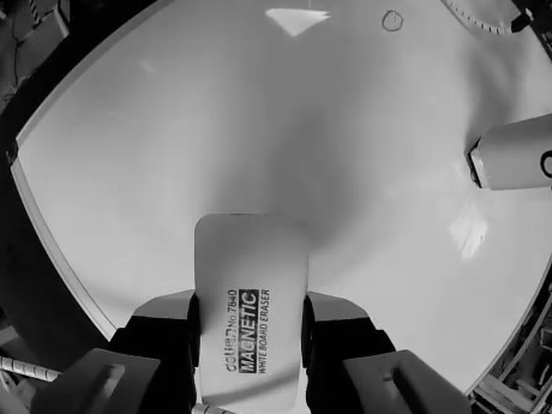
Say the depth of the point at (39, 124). Around 14.8 cm
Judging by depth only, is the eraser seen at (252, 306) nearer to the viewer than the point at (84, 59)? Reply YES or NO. YES
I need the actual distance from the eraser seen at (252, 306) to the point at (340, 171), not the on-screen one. Around 11.5 cm
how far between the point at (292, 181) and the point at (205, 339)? Around 11.3 cm
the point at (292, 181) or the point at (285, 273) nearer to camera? The point at (285, 273)
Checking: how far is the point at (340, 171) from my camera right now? Around 17.2 cm
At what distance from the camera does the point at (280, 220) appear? Around 9.8 cm
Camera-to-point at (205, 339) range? Around 8.9 cm
